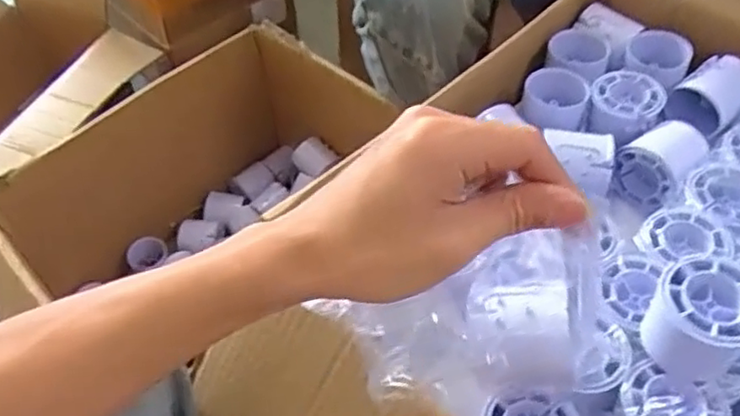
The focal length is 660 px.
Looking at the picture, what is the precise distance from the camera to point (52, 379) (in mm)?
290

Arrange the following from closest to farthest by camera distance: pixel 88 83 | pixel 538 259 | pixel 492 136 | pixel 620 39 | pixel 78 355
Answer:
pixel 492 136 < pixel 78 355 < pixel 538 259 < pixel 620 39 < pixel 88 83

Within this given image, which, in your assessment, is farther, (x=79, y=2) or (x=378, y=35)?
(x=79, y=2)

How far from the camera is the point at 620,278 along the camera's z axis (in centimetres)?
44.3

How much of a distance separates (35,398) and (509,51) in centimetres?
44.3

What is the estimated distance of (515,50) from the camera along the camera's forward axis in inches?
22.36

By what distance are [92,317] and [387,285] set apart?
0.433 ft

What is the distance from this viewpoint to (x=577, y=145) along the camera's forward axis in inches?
20.19

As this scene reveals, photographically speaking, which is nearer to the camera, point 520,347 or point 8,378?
point 8,378

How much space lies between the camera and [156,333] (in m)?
0.287

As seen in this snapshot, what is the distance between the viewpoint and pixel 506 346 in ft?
1.164

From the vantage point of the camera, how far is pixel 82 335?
11.31 inches

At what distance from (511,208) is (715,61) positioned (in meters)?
0.400

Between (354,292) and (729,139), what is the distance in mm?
381

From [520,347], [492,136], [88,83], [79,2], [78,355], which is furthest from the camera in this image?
[79,2]

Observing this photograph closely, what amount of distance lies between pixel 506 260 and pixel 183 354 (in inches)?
9.25

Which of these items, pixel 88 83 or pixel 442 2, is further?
pixel 88 83

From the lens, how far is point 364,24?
0.647m

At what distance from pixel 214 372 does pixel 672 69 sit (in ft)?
1.467

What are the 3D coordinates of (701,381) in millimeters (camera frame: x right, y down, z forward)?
(190, 99, 396)

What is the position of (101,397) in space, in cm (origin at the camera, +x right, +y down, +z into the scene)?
(-12.2, 8.6, 29.8)

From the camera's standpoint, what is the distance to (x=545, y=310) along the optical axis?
0.349 meters

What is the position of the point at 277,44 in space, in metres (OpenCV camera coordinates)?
(-0.113, -0.201, 0.791)
